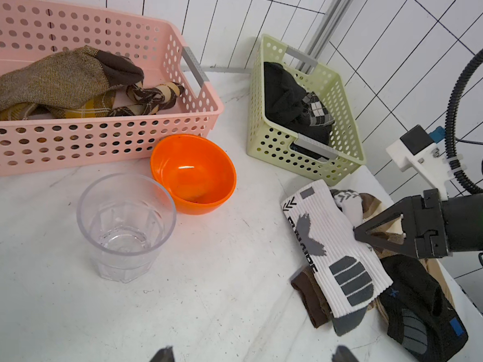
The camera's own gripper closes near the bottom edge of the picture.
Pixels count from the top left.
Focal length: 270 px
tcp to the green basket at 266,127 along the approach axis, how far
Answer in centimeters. Around 37.9 centimeters to go.
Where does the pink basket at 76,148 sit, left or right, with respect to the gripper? Easy: left.
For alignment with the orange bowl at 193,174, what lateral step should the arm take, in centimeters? Roughly 7.2 centimeters left.
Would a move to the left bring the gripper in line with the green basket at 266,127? No.
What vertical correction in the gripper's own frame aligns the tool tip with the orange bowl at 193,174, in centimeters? You'd move 5.5 centimeters down.
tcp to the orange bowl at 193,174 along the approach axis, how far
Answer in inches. Estimated 12.1 inches.
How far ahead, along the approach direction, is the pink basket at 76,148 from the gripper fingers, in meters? 0.254 meters along the approach axis.
